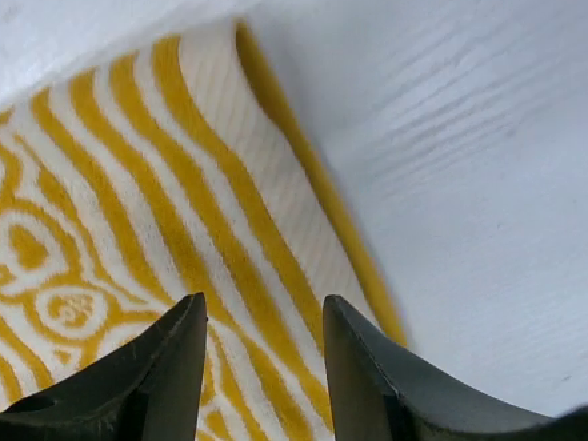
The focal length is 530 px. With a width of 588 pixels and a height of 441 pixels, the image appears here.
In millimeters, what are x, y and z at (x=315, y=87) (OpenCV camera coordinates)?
(7, -43, 173)

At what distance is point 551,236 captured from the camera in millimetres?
191

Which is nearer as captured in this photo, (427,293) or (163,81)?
(163,81)

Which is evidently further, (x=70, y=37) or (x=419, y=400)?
(x=70, y=37)

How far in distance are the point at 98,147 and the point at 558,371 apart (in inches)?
7.81

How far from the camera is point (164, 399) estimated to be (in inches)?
3.46

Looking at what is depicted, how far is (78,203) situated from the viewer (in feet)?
0.604

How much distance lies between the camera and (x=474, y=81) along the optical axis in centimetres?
17.1

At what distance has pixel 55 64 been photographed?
0.175 meters

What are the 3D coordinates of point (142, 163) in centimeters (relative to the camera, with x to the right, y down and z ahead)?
(-5.1, -1.9, 17.5)

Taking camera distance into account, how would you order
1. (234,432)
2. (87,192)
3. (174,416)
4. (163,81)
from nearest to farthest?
1. (174,416)
2. (163,81)
3. (87,192)
4. (234,432)

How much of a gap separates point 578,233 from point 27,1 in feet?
0.666

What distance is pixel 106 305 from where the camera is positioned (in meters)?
0.206

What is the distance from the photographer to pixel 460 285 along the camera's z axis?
0.661ft

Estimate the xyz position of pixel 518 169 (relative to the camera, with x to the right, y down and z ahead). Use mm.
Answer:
(76, -17, 182)

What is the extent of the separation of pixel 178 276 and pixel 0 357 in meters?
0.098

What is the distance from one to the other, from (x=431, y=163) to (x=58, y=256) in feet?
0.462

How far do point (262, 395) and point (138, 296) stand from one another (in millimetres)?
66

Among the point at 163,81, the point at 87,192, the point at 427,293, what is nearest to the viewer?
the point at 163,81

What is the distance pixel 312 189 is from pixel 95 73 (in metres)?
0.081

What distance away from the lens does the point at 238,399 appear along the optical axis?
0.712 feet

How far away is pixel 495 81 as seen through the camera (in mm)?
170
